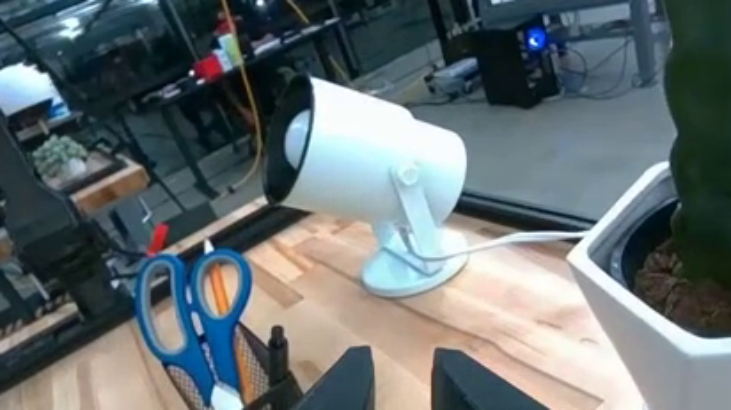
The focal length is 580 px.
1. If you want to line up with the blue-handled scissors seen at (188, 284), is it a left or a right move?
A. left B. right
A. left
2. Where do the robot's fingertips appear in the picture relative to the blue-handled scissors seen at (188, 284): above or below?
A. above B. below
B. below
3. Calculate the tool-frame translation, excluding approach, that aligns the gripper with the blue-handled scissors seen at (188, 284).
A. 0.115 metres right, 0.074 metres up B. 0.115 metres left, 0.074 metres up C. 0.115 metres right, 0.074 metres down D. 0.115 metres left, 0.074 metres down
D. 0.115 metres left, 0.074 metres down
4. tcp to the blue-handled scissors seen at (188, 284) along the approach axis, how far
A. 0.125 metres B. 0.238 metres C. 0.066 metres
B. 0.238 metres
